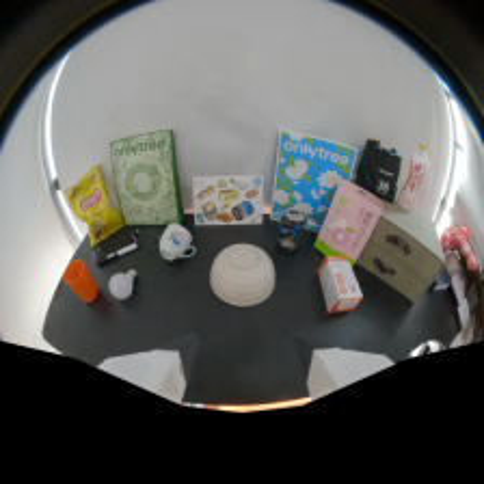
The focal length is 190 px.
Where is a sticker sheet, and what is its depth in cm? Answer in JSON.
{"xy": [223, 199], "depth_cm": 54.0}
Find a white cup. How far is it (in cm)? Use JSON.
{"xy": [176, 240], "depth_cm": 41.7}
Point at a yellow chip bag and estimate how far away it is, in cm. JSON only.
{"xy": [89, 199], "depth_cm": 42.8}
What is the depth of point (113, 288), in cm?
31.8
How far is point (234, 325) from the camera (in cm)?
33.6
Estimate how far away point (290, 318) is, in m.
0.348
